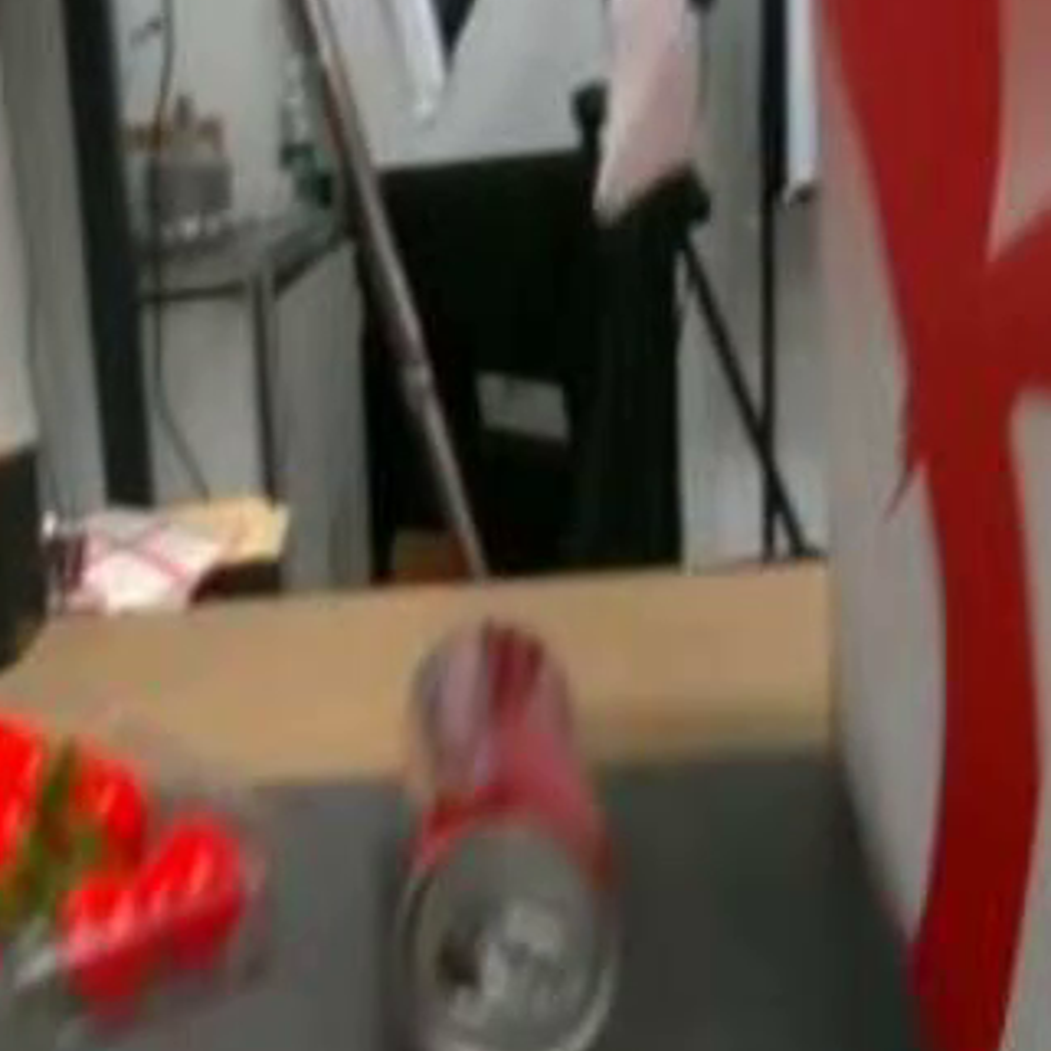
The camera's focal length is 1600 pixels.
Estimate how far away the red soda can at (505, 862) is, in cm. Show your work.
Real size ≈ 4.8 cm
Edge pixels: (407, 862), (610, 862)
Size in pixels = 610 − 407 = 203 px
Distance from the camera = focal length × real size ÷ size in pixels = 1600 × 4.8 ÷ 203 = 37.8 cm
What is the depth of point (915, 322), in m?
0.32
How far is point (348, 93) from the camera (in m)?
2.66
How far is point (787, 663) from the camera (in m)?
0.66
